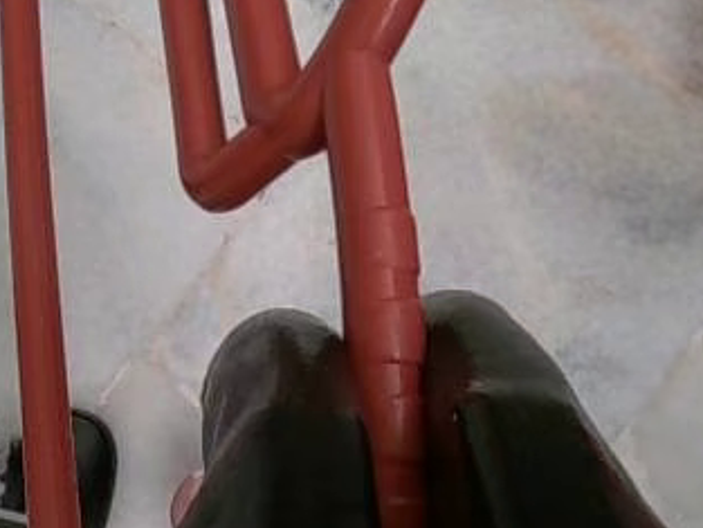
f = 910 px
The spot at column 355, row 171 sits 83 mm from the camera.
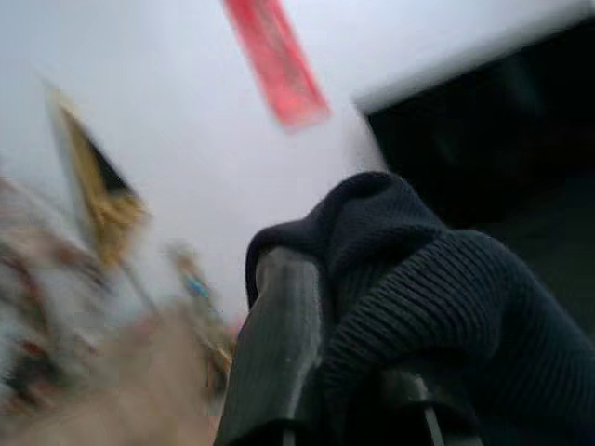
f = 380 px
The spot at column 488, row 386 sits 69 mm from the camera.
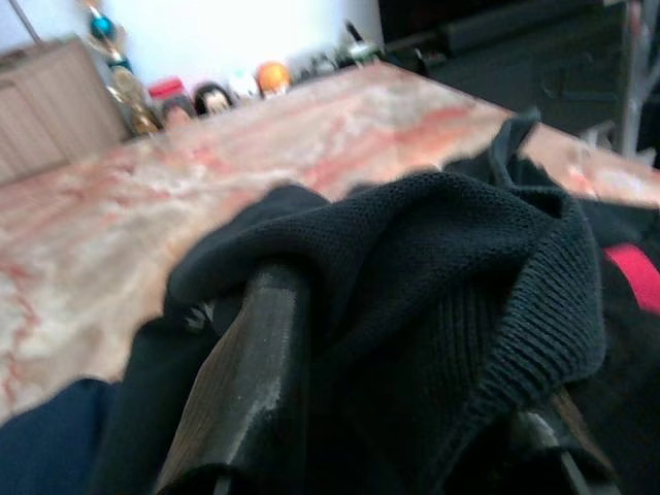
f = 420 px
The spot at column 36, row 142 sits 747 mm from the camera.
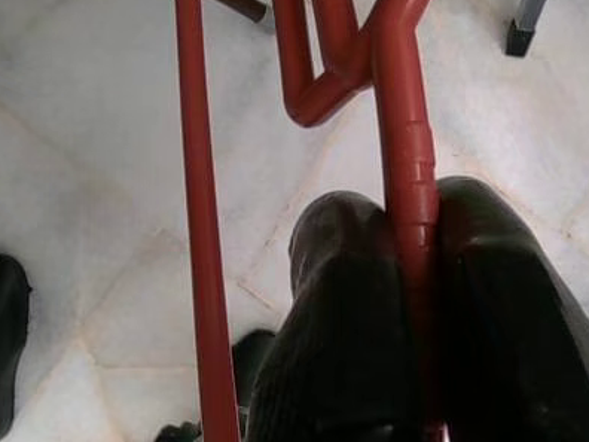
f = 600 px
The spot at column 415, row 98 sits 84 mm from the camera.
